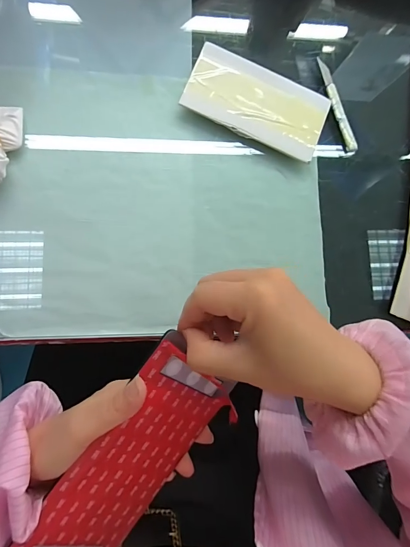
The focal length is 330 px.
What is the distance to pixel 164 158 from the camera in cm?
33.2

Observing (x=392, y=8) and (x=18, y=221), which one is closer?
(x=18, y=221)

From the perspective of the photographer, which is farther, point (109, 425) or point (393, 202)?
point (393, 202)

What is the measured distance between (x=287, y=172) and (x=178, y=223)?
0.432 feet

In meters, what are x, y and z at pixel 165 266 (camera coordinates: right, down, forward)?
(-0.040, -0.008, 0.319)

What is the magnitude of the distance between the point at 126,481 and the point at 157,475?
0.029m

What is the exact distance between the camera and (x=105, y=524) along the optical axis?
10.55 inches

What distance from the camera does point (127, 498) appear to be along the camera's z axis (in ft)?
0.893

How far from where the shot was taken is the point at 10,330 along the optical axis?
0.293 meters

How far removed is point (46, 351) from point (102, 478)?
1.081ft

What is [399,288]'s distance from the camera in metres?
0.363

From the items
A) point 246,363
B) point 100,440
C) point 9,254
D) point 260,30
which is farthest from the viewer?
point 260,30

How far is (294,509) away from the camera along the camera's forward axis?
275 mm

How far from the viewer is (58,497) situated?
0.754 feet

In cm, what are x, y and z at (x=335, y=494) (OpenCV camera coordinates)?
(13.3, 22.8, 37.0)

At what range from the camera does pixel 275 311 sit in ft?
0.635

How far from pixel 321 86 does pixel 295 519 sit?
1.359 ft

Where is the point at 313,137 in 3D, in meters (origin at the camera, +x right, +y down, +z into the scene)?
(0.113, -0.146, 0.353)

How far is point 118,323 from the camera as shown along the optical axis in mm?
312

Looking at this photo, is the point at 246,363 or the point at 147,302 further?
the point at 147,302

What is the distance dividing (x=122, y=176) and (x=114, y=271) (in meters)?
0.097

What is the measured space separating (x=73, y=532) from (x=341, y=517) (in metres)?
0.248

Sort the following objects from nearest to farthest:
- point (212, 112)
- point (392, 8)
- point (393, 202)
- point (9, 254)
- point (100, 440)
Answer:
point (100, 440)
point (9, 254)
point (212, 112)
point (393, 202)
point (392, 8)
